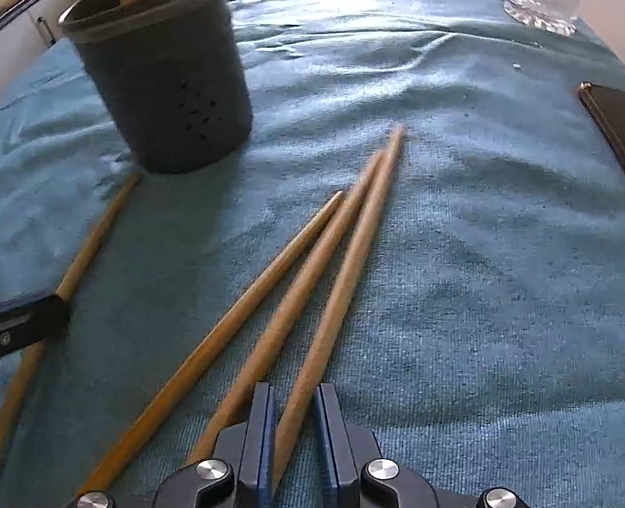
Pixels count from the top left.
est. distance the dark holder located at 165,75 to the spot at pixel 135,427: 14.5 cm
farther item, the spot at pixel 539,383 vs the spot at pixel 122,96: The spot at pixel 122,96
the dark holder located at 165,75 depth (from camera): 14.7 cm
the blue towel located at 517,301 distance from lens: 13.8 cm
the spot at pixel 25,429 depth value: 12.3 cm
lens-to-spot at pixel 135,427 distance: 11.9 cm
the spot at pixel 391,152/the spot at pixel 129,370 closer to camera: The spot at pixel 129,370
